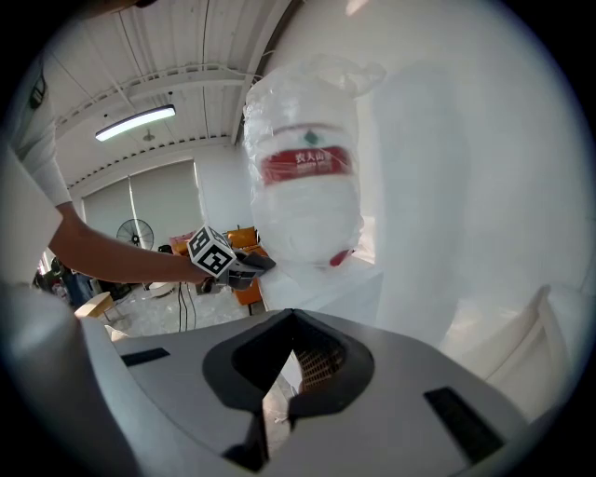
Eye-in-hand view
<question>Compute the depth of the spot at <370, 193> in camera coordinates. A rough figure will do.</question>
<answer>Approx. 55 cm.</answer>
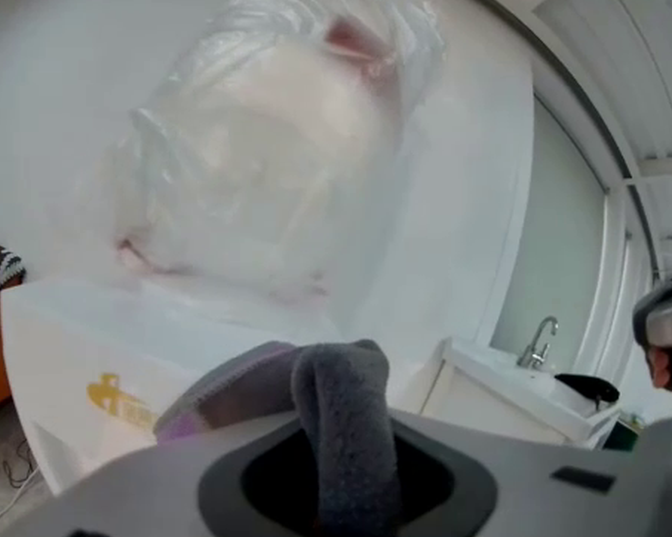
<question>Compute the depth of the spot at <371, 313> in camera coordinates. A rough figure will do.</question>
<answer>Approx. 65 cm.</answer>
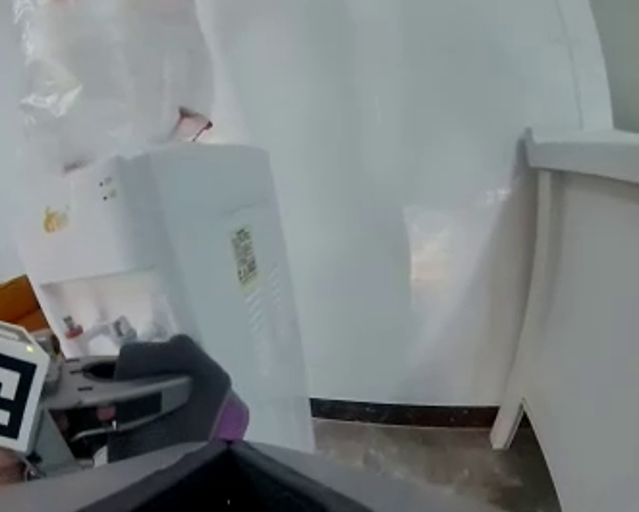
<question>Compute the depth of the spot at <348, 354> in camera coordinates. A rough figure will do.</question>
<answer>Approx. 82 cm.</answer>
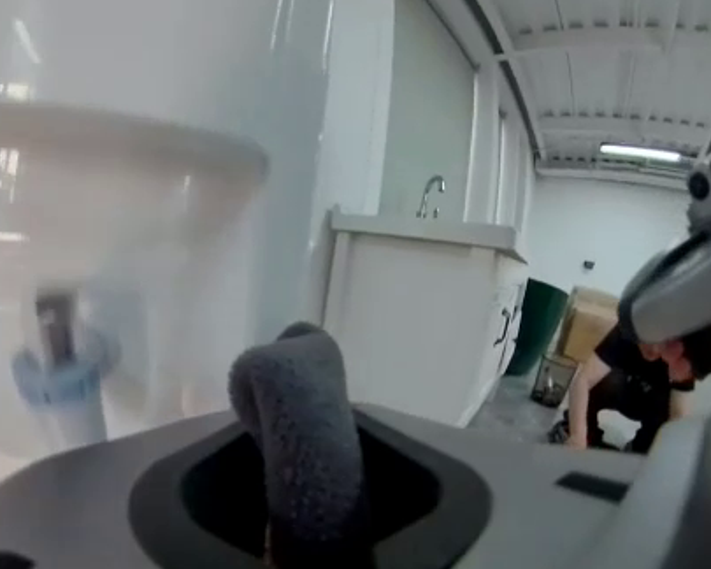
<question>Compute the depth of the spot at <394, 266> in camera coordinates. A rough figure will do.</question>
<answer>Approx. 71 cm.</answer>
